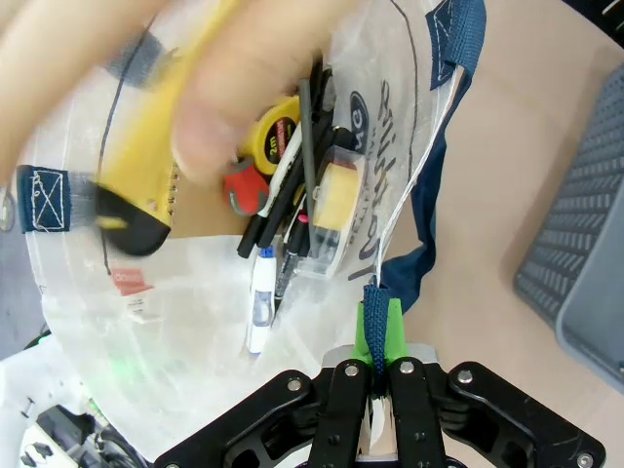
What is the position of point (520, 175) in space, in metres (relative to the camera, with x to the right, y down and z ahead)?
(0.215, -0.070, 0.311)

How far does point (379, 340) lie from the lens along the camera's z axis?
0.389 feet

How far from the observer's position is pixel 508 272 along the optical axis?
1.037ft

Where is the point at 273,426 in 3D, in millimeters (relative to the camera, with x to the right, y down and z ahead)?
(-10, 52, 92)

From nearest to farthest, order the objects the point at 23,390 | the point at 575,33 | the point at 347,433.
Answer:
the point at 347,433 < the point at 575,33 < the point at 23,390

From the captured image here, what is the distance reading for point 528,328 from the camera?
312 millimetres

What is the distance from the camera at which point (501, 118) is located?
313mm

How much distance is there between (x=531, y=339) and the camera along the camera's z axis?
0.31 meters

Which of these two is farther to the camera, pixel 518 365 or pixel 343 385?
pixel 518 365

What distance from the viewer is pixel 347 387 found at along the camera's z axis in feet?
0.32

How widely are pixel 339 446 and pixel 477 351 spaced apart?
0.30 m

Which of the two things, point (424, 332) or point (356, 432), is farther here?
point (424, 332)

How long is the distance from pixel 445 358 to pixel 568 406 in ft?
0.58

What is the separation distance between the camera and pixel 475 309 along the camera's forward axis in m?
0.32

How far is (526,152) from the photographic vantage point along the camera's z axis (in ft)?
1.01

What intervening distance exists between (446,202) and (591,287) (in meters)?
0.19

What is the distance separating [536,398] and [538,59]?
0.38m

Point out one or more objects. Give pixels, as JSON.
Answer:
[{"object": "brown cardboard box", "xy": [206, 219]}, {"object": "flat yellow-and-black pack", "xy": [147, 165]}]
